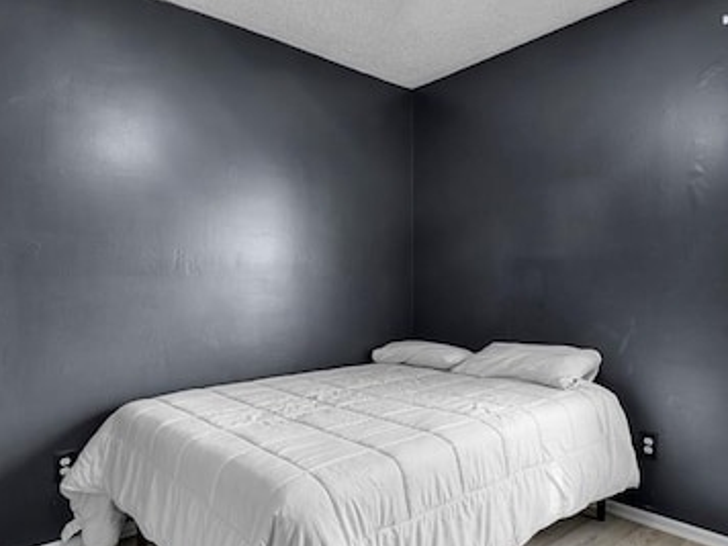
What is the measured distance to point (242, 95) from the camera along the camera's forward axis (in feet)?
9.82

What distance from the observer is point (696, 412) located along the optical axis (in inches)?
98.4

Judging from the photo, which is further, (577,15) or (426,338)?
(426,338)

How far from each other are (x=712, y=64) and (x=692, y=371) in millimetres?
1438

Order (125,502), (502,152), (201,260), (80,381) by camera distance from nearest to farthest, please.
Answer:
1. (125,502)
2. (80,381)
3. (201,260)
4. (502,152)

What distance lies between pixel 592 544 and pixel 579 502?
360mm

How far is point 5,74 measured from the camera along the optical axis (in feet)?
7.24

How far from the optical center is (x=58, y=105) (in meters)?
2.34

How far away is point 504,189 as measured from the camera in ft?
11.0

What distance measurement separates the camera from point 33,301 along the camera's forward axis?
2.24 meters

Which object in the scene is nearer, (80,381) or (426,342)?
(80,381)

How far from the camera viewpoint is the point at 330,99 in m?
3.43

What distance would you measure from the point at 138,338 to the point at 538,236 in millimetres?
2311

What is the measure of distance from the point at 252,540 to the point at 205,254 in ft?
5.77

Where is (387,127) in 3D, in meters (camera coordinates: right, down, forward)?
(0.16, -1.04, 3.80)

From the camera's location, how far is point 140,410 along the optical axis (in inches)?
84.0

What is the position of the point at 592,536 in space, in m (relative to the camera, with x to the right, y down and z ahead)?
(1.08, 1.26, 2.48)

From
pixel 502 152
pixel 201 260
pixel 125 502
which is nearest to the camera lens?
pixel 125 502

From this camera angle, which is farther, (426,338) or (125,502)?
(426,338)

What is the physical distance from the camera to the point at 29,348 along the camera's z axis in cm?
223

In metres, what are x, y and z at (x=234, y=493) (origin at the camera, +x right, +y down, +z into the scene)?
(-0.37, 0.63, 1.46)

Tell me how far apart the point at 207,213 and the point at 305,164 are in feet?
2.51

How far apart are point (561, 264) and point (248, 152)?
192 centimetres
